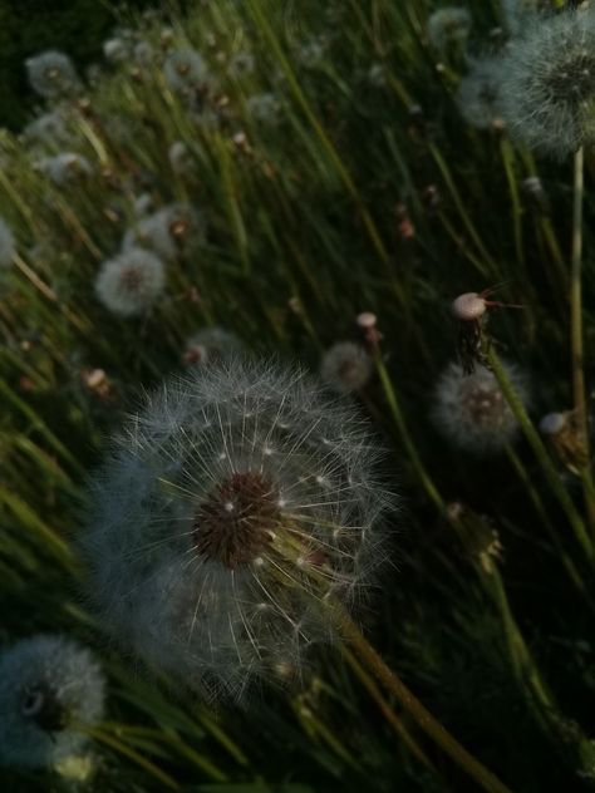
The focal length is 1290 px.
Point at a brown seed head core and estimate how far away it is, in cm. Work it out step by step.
Location: (236, 520)
Edges: (211, 558), (264, 477)
Apparent size = √((264 - 211)² + (558 - 477)²) = 97 px
True size ≈ 1.4 cm
Depth = focal length × true size / apparent size = 1290 × 1.4 / 97 = 18.6 cm
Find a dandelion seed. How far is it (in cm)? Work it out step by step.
Location: (234, 525)
Edges: (166, 668), (301, 374)
Apparent size = √((301 - 166)² + (668 - 374)²) = 324 px
True size ≈ 4.8 cm
Depth = focal length × true size / apparent size = 1290 × 4.8 / 324 = 19.1 cm
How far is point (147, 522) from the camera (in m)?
0.19
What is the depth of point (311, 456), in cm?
19.6
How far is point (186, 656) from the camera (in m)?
0.19
